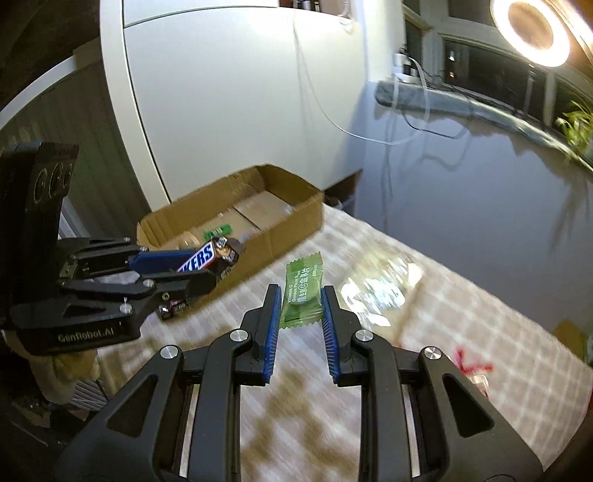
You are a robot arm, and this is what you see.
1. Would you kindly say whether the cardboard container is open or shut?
The cardboard container is open at the top.
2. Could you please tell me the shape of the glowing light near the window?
A round ring
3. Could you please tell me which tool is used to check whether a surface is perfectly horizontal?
A spirit level
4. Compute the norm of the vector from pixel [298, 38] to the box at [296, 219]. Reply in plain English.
The 3D distance between pixel [298, 38] and the box at [296, 219] comes to 42.4 cm.
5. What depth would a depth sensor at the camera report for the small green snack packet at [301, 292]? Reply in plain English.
The estimated depth of the small green snack packet at [301, 292] from the camera is 11.9 cm.
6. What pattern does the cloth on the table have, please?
A checked pattern
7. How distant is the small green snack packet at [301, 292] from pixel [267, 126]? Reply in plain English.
The distance from pixel [267, 126] to the small green snack packet at [301, 292] is 42.8 cm.
